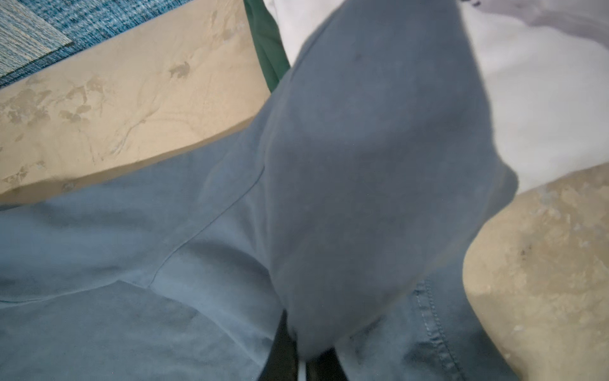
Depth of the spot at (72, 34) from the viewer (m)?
Maybe 0.253 m.
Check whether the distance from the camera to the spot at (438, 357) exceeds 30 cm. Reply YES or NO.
NO
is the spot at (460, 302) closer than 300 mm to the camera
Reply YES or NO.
YES
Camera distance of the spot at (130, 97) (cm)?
Roughly 22.0 cm.
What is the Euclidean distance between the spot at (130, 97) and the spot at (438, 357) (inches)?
About 13.2 in.
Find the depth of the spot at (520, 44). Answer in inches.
Close to 4.5 in.
